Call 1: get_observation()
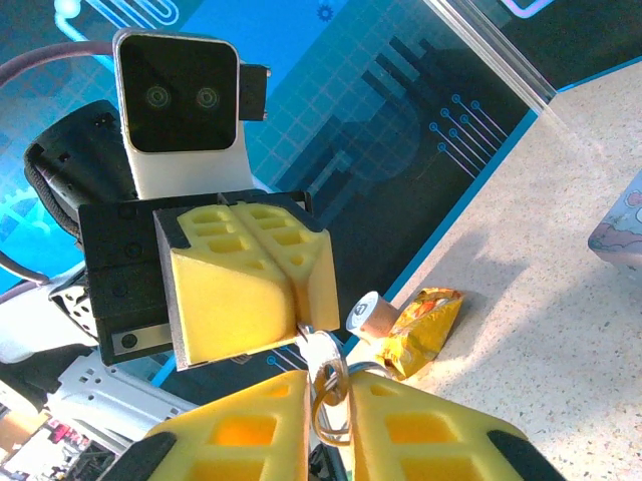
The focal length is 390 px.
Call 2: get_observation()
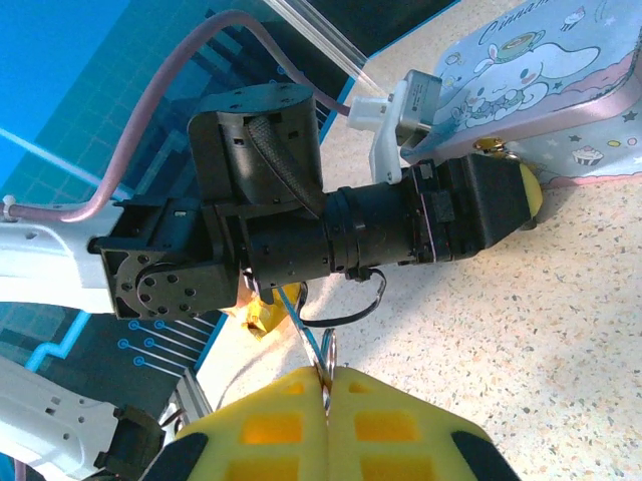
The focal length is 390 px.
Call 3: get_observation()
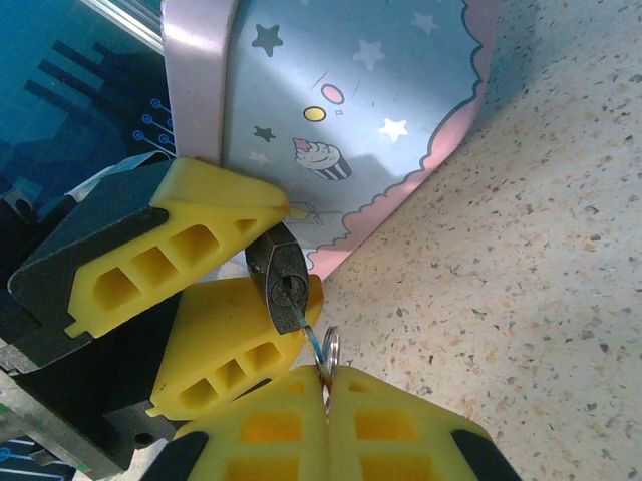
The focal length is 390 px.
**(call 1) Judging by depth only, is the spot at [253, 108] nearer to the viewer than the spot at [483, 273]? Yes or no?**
Yes.

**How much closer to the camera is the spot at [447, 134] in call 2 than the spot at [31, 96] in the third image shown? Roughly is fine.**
32 centimeters.

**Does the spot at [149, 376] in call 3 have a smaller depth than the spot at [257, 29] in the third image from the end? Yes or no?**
Yes.

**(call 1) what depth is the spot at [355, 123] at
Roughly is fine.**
Roughly 75 centimeters.

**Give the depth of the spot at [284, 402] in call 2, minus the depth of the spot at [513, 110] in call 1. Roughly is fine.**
-73 centimeters.

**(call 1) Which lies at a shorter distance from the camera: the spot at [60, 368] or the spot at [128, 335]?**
The spot at [128, 335].

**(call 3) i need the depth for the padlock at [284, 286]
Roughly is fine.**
Roughly 11 centimeters.

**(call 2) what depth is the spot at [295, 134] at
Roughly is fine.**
Roughly 20 centimeters.

